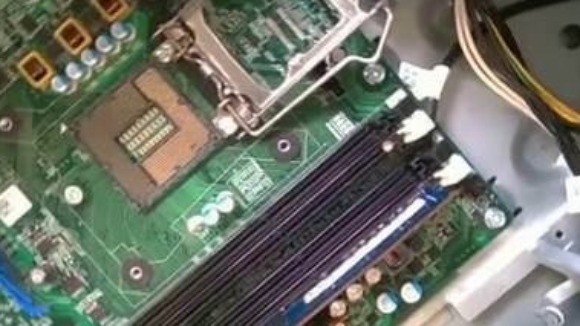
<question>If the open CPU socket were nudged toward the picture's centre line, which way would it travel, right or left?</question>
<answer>right</answer>
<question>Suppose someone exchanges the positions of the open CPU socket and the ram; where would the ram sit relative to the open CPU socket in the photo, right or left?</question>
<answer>left</answer>
